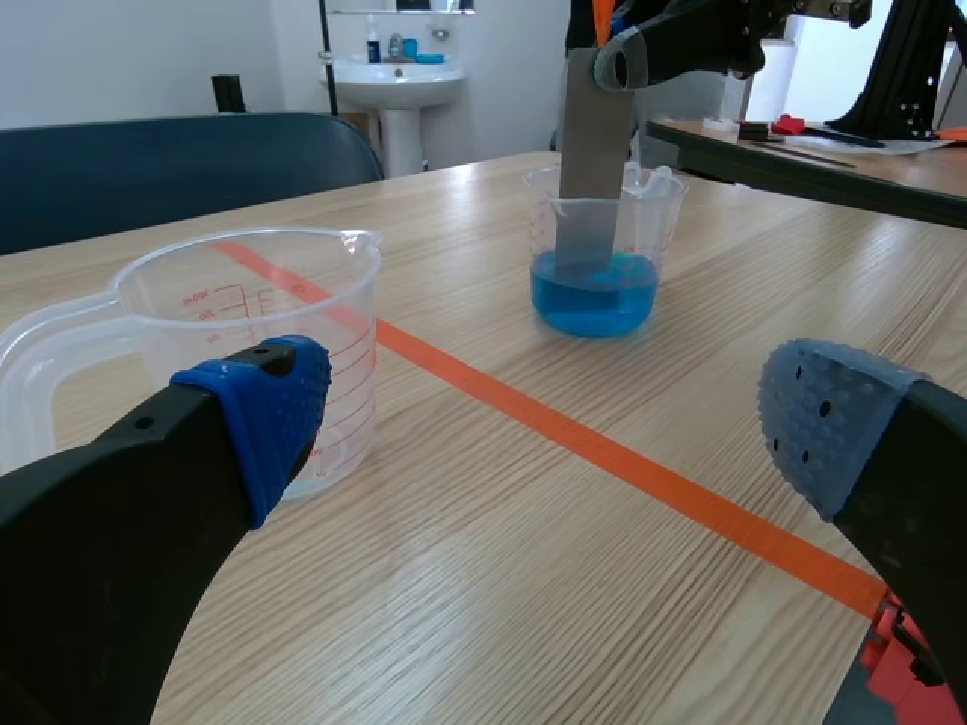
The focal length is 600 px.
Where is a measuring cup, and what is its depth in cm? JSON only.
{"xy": [599, 293], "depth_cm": 34.0}
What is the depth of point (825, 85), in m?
1.965
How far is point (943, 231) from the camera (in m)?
0.580
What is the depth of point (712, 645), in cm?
18.2
